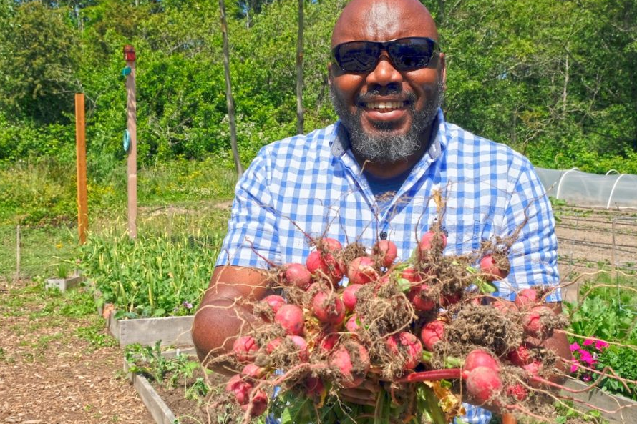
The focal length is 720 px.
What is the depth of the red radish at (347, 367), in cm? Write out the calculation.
Opposite edges: (349, 340), (349, 388)
Real size ≈ 8.8 cm
Apparent size = 388 - 340 = 48 px
Depth = focal length · real size / apparent size = 720 · 8.8 / 48 = 132.0 cm
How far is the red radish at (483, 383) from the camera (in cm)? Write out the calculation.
Opposite edges: (483, 366), (483, 404)
Real size ≈ 6.9 cm
Apparent size = 404 - 366 = 38 px
Depth = focal length · real size / apparent size = 720 · 6.9 / 38 = 130.7 cm
